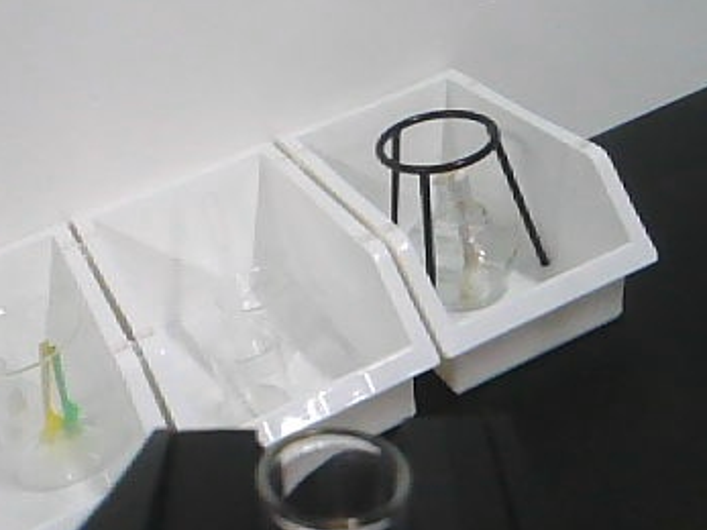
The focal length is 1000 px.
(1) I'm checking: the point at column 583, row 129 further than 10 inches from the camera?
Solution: Yep.
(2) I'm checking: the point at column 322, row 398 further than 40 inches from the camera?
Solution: Nope.
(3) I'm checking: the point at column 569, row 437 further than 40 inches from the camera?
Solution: Nope.
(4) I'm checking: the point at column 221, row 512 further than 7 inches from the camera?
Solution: Nope.
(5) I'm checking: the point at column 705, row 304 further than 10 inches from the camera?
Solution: Yep.
